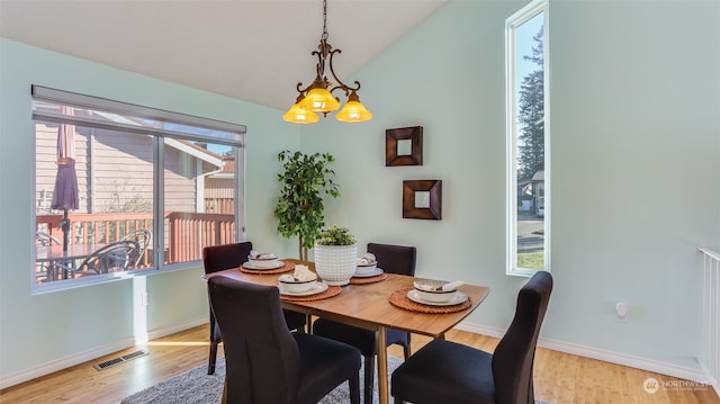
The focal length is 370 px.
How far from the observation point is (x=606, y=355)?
9.04 feet

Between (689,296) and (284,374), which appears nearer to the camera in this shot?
(284,374)

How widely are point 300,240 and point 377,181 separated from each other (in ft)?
3.51

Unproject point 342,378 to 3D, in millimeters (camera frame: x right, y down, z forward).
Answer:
(-82, 833, 1729)

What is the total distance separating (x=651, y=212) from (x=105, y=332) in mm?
4146

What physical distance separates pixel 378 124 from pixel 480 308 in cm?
207

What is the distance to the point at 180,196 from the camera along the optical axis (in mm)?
3447

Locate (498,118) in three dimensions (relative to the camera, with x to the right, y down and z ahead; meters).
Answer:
(1.21, -0.73, 3.20)

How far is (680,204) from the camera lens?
2.49m

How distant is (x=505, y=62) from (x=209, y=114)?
2749 mm

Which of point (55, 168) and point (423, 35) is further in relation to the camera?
point (423, 35)

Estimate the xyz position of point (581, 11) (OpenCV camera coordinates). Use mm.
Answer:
(1702, -1464, 2822)

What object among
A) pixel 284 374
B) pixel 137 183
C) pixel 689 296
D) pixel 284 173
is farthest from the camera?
pixel 284 173

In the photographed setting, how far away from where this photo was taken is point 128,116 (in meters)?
2.98

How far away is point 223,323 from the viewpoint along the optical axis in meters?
1.59

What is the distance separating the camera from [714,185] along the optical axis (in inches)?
93.9

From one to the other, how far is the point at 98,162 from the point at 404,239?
108 inches

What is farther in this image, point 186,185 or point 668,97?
point 186,185

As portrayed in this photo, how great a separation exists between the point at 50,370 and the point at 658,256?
4.31m

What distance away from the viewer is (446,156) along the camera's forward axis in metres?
3.47

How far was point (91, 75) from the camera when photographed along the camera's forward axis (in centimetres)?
272

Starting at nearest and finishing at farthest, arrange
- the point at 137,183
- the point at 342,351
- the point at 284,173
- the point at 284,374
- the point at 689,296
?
the point at 284,374
the point at 342,351
the point at 689,296
the point at 137,183
the point at 284,173

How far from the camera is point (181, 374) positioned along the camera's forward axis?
8.30ft
